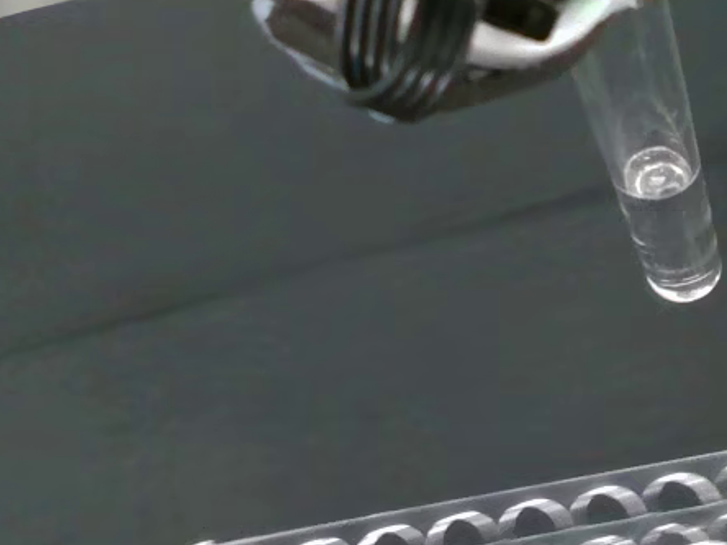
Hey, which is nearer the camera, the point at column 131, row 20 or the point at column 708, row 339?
point at column 708, row 339
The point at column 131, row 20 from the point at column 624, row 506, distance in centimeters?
48.7
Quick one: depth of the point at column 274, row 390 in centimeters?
46.5
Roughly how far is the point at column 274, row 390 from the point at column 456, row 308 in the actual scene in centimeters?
9.4
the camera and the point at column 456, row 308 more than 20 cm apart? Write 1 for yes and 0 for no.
1
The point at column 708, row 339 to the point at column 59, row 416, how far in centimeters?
30.0
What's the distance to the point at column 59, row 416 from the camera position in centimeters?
47.8
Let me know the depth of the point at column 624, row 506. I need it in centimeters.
38.4
